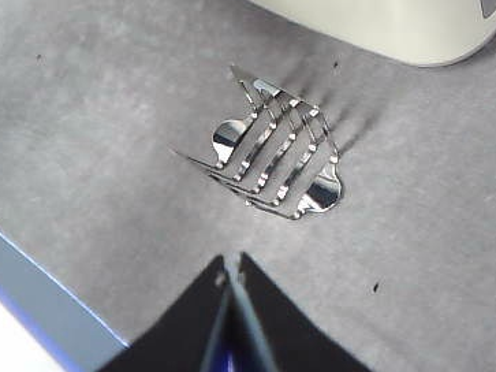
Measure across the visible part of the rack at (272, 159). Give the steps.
Real size: about 8.4 cm
Edges: (244, 198), (307, 102)
Size in the image = sqrt((307 - 244)^2 + (198 - 102)^2) = 115 px
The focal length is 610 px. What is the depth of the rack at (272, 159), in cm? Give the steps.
Depth = focal length * real size / size in the image = 610 * 8.4 / 115 = 44.6 cm
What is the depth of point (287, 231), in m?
0.42
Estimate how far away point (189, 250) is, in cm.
45.2
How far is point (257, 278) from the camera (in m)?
0.12
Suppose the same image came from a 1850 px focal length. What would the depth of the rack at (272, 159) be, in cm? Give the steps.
Depth = focal length * real size / size in the image = 1850 * 8.4 / 115 = 135.1 cm
